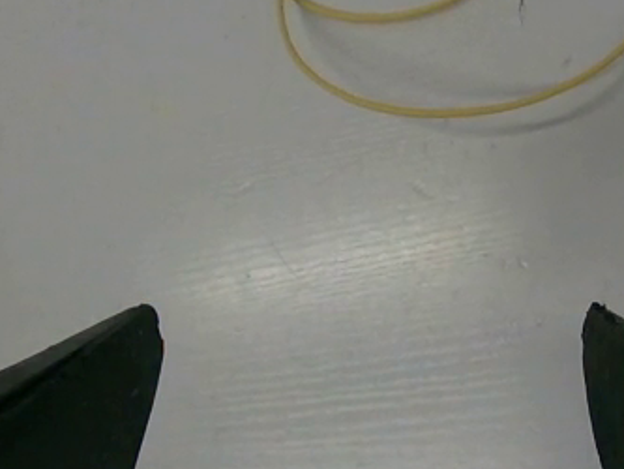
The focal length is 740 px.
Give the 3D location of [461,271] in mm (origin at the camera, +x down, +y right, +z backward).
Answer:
(14, 59, -284)

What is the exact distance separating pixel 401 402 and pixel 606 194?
0.113 m

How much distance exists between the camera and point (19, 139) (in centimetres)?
39.7

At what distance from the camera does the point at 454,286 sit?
0.285m

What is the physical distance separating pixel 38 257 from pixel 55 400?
0.294 m

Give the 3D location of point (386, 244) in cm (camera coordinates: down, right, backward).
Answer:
(0.4, 3.1, -29.9)

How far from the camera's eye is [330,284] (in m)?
0.310

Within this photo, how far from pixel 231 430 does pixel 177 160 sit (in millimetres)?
125

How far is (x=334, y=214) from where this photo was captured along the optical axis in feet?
1.020

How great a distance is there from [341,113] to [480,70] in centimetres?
6.1

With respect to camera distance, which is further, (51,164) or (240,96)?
(51,164)

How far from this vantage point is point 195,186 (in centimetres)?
34.4

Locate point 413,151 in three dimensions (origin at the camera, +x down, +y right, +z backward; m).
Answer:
(-0.034, 0.041, -0.297)

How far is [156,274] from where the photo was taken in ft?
1.151

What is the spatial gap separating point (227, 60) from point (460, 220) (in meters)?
0.133

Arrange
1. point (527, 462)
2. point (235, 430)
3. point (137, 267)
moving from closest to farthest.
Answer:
1. point (527, 462)
2. point (235, 430)
3. point (137, 267)

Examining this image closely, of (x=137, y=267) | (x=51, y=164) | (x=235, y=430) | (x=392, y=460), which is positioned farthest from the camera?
(x=51, y=164)

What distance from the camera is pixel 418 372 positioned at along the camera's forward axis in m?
0.289

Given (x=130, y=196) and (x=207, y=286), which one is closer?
(x=207, y=286)

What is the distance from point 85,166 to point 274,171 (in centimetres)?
10.7

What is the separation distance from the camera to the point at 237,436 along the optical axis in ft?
1.068

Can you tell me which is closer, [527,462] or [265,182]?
[527,462]

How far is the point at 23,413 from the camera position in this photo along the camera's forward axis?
0.330ft
